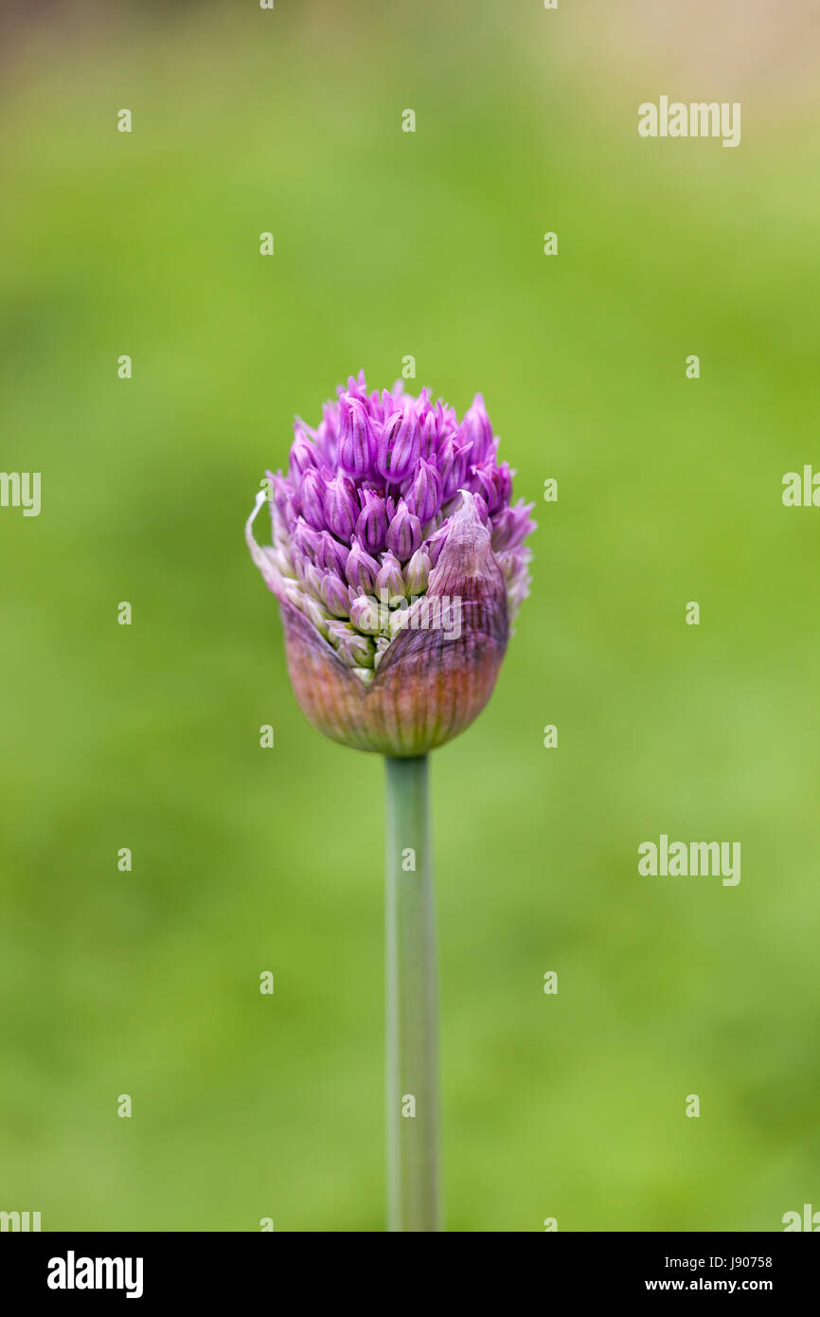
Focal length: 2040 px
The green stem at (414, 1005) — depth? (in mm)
303mm.

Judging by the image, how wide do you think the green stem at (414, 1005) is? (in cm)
0.7cm.

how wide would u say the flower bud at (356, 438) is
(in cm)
0.5cm.

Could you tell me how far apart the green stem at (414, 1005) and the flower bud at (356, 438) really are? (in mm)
85mm.

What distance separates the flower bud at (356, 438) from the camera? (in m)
0.283m.

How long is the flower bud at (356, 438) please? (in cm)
1.1cm.

